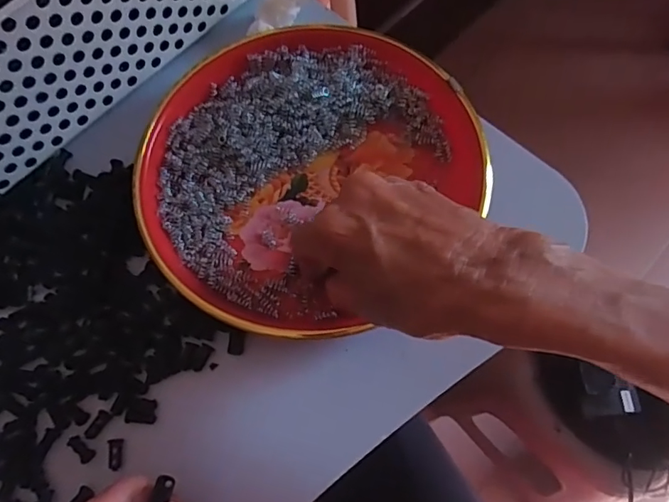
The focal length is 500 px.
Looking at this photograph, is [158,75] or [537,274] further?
[158,75]

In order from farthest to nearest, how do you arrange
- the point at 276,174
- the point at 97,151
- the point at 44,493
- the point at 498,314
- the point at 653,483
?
1. the point at 653,483
2. the point at 97,151
3. the point at 276,174
4. the point at 44,493
5. the point at 498,314

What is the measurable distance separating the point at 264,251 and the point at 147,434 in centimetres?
12.8

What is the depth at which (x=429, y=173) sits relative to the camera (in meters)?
0.340

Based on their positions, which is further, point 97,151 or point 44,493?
point 97,151

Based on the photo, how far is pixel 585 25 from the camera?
1.544m

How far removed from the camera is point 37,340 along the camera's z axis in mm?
304

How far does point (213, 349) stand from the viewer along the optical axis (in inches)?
11.94

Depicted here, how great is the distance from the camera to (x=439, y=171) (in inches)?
13.38

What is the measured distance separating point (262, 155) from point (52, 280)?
0.157 metres

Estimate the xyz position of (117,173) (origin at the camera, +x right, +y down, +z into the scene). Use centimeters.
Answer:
(-15.0, -5.3, 34.8)

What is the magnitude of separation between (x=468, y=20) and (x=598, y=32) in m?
0.401

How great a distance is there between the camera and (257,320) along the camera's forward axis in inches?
11.96

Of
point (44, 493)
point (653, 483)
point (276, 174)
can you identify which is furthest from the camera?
point (653, 483)

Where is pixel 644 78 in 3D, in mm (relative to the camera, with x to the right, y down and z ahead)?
(938, -521, 1550)

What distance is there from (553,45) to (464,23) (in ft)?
1.001

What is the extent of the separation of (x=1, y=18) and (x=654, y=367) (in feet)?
1.116

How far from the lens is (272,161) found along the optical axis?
0.339 metres

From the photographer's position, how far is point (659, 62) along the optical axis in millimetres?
1497

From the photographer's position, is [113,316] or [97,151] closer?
[113,316]

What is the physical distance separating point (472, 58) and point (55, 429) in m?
1.589

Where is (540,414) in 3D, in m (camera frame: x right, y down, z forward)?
(0.278, 0.220, 0.675)

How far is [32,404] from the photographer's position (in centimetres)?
29.2
